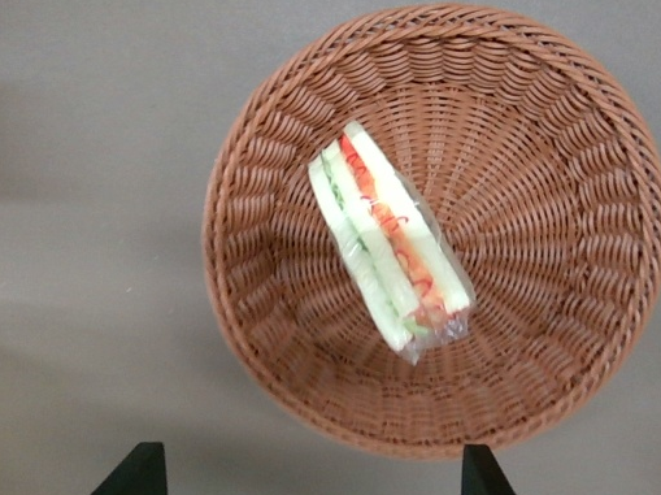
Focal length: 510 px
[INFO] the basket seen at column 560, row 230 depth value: 352 mm
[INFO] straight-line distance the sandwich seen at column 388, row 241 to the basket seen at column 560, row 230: 151 mm
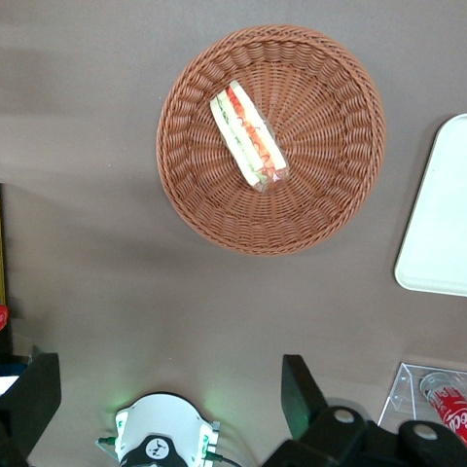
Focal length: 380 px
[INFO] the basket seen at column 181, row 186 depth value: 532 mm
